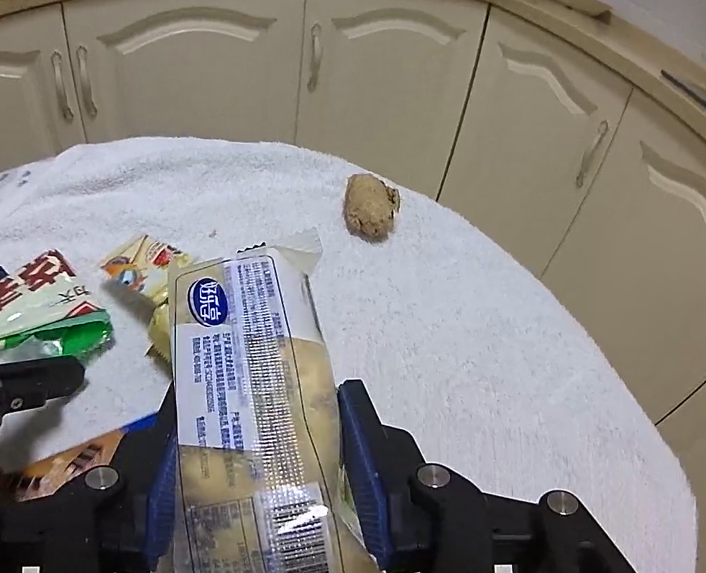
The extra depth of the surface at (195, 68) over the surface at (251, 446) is 58.5 centimeters.
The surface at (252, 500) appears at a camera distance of 8.7 centimeters.
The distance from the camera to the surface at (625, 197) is 65.2 centimeters.
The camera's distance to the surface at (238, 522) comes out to 8.4 centimeters.
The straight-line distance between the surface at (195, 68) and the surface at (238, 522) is 77.6 centimeters.
